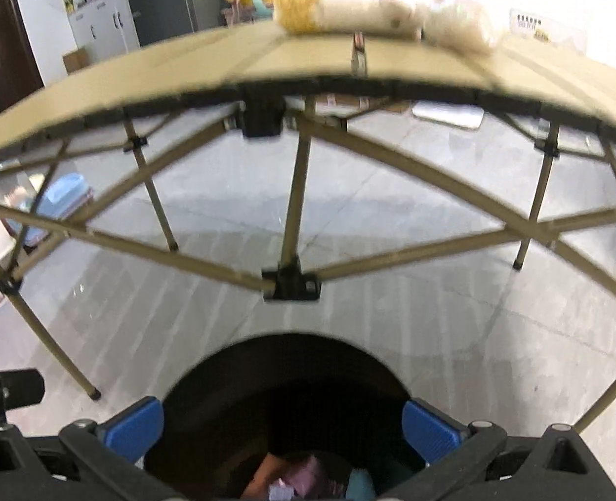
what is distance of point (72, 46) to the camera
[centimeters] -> 255.7 centimeters
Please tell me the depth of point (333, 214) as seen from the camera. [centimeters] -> 94.5 centimeters
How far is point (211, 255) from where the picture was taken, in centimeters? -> 85.7 centimeters
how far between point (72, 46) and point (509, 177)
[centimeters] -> 363.1 centimeters
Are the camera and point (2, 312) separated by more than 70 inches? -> nope
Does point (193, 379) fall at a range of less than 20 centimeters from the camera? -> nope
